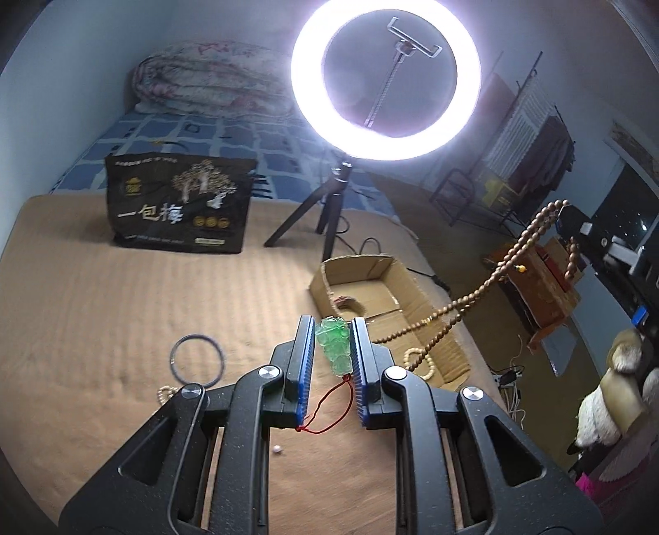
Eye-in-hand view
Q: From this vantage point, how far off is the point at 189,217 in meters?
A: about 0.342 m
Q: The point at 510,173 and the point at 368,185: which one is nearer to the camera?
A: the point at 368,185
Q: Compute the norm of the vector from the point at 368,185 to the point at 189,217. In meters, please.
A: about 0.654 m
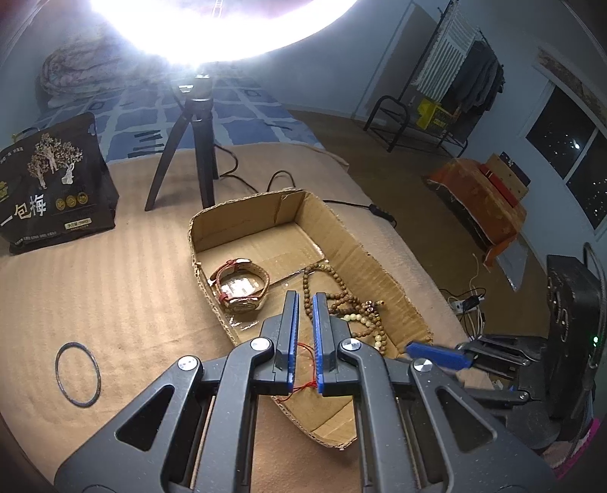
Q: From this vantage point, how far off is the point at 304,332 in meters?
A: about 0.247 m
Q: The point at 279,107 and the point at 316,128: which one is nearer to the camera?
A: the point at 279,107
Q: Compute the norm of the vector from the point at 361,76 to the point at 304,332. In meters, please.
A: about 2.027 m
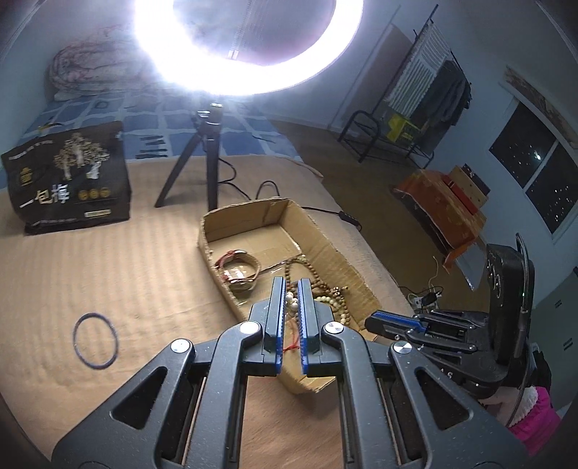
Q: From this vantage point, how far off is the point at 413,148 in meters?
A: about 2.404 m
Q: The point at 341,353 and the point at 383,61: which one is nearer to the camera?
A: the point at 341,353
Q: Compute the norm of the vector from the point at 383,61 to the point at 341,353. In meters, please.
A: about 2.397 m
